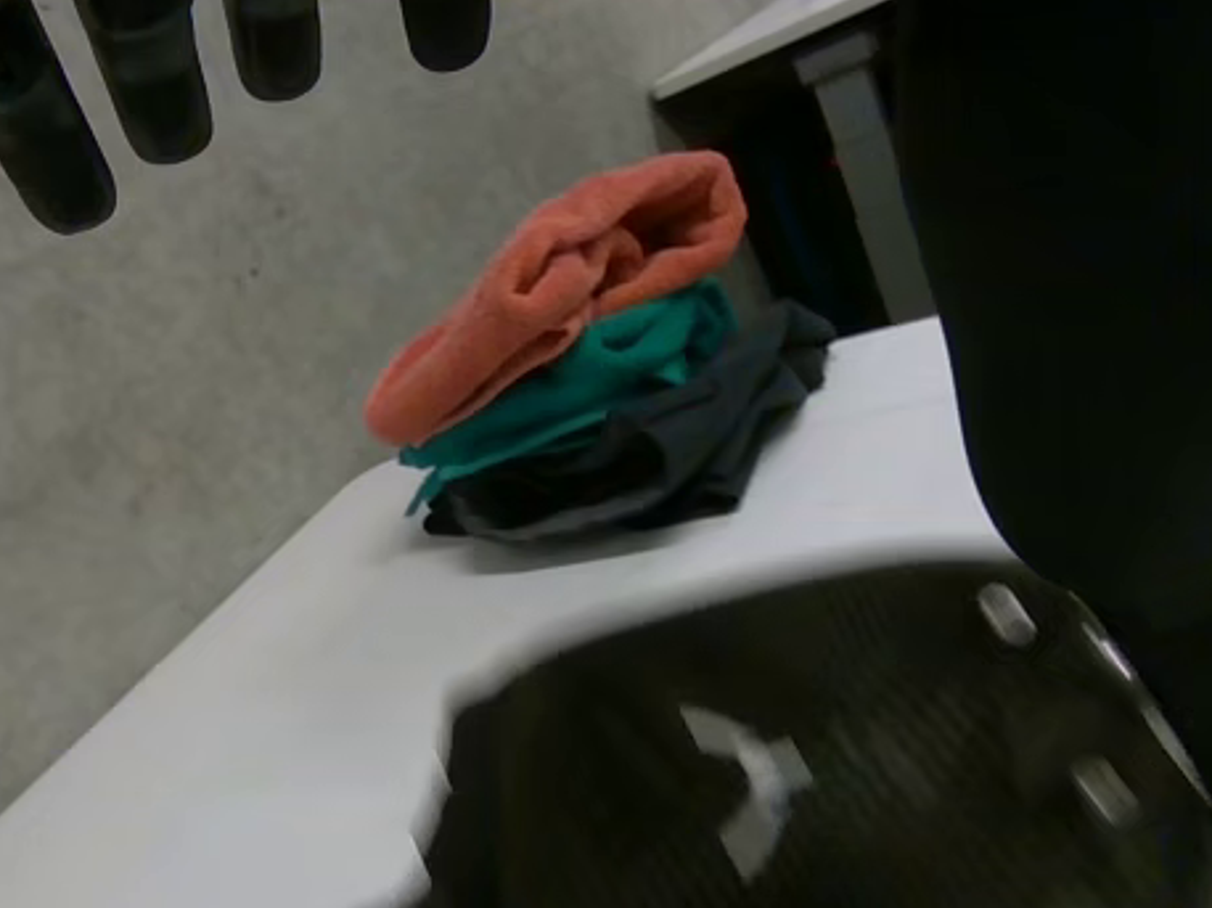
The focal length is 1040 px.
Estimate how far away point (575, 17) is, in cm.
151.0
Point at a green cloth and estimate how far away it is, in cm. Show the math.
Location: (647, 348)
Edges: (546, 367), (589, 437)
Apparent span = sqrt((589 - 546)^2 + (437 - 367)^2) = 82 px
Physical span: about 4.8 cm
Depth = focal length * physical span / apparent span = 1040 * 4.8 / 82 = 60.9 cm
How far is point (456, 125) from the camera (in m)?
1.223
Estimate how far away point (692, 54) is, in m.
1.851
